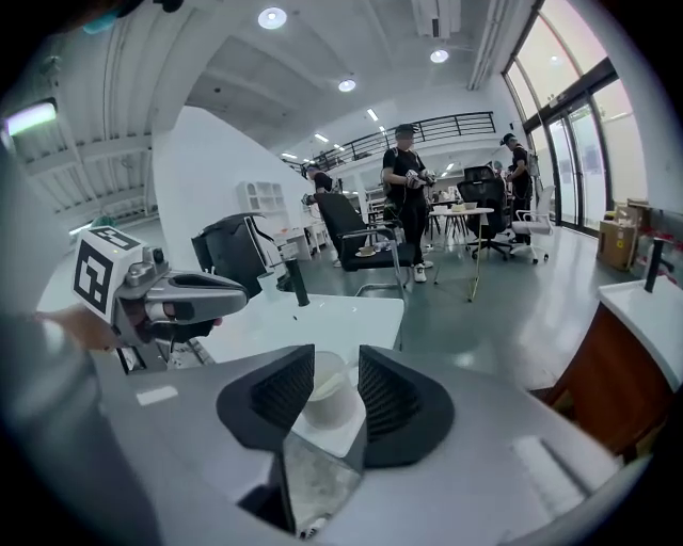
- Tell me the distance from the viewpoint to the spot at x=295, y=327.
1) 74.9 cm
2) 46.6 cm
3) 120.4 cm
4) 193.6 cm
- 2) 46.6 cm
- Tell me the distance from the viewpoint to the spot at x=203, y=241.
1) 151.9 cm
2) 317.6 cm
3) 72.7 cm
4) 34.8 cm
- 1) 151.9 cm
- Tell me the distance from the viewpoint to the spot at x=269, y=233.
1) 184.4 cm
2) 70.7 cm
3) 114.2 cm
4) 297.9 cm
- 1) 184.4 cm
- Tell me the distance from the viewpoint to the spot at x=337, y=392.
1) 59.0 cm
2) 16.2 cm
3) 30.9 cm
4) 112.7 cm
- 2) 16.2 cm
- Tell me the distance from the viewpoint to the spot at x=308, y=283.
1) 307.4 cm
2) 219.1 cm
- 2) 219.1 cm
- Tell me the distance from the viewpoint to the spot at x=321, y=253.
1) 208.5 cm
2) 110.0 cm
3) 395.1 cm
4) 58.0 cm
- 3) 395.1 cm
